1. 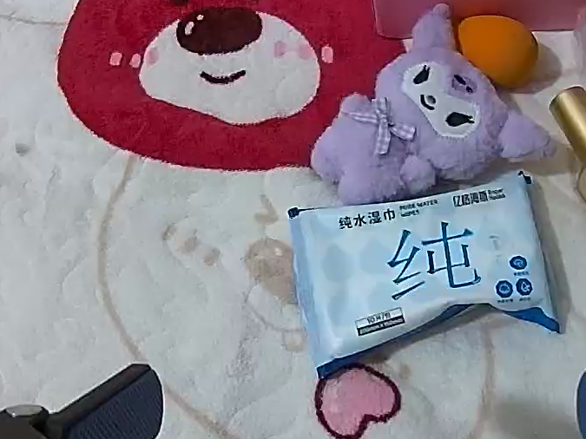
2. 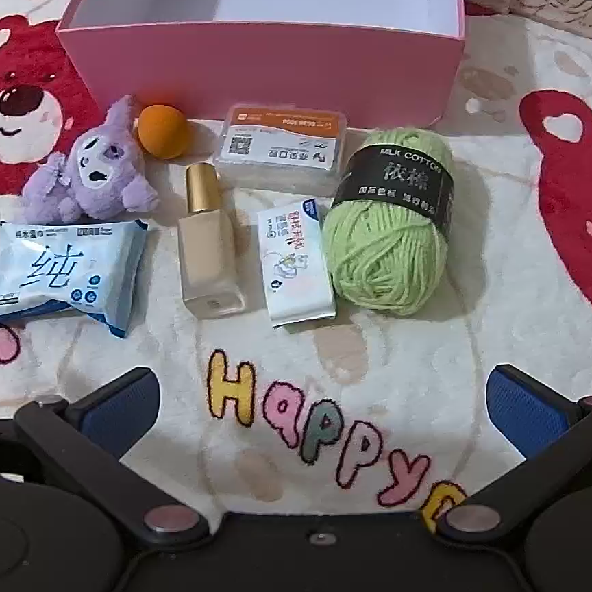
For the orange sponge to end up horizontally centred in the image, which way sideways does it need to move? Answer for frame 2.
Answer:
right
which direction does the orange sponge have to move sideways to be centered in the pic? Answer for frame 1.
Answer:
left
